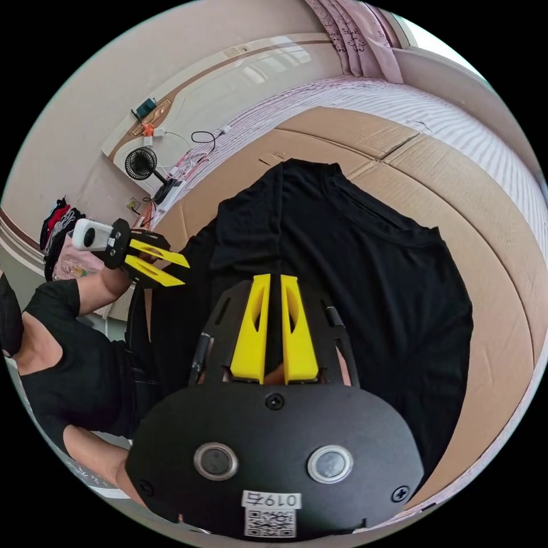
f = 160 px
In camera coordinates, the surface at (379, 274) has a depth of 204 mm.
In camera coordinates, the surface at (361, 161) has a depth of 297 mm.
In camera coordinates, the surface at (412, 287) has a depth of 179 mm.
